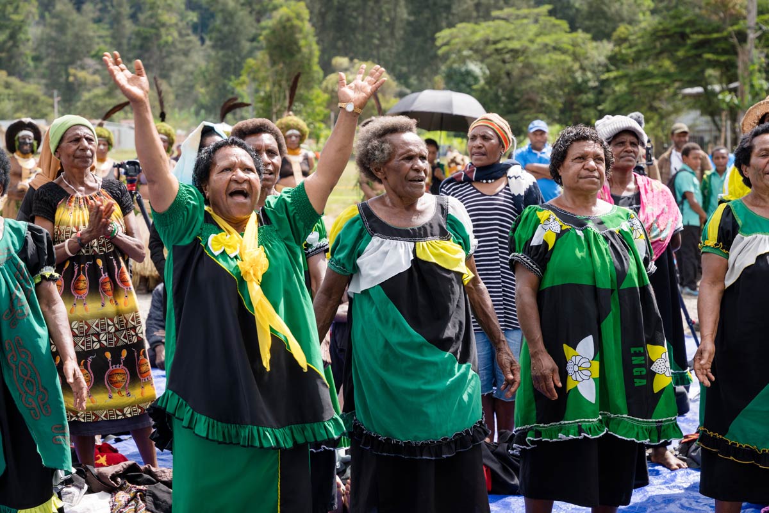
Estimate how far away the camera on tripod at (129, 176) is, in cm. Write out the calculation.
Edges: (130, 159), (130, 192)
Physical span ≈ 27.1 cm
Apparent span = 192 - 159 = 33 px
Focal length ≈ 860 px
Distance from the camera = focal length · physical span / apparent span = 860 · 27.1 / 33 = 706.2 cm
